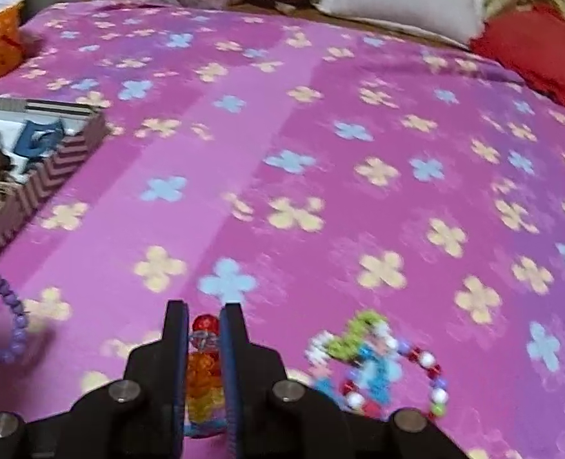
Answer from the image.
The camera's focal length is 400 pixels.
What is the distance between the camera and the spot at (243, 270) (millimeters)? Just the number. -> 283
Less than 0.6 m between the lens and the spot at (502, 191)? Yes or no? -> yes
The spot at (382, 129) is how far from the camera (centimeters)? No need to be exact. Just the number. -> 43
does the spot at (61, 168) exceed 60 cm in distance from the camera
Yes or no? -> no
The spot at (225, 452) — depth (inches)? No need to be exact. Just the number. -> 8
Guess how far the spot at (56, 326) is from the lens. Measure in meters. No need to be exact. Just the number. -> 0.23
